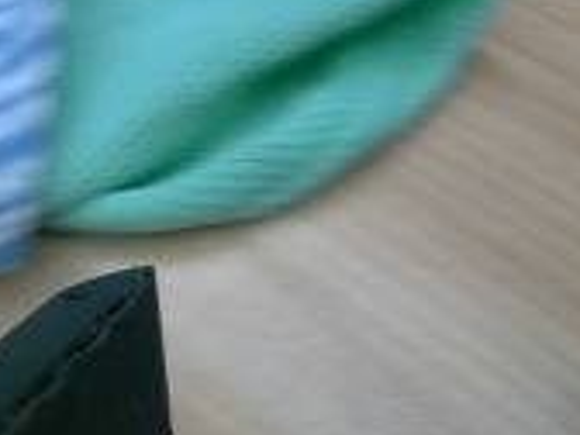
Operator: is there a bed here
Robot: nope
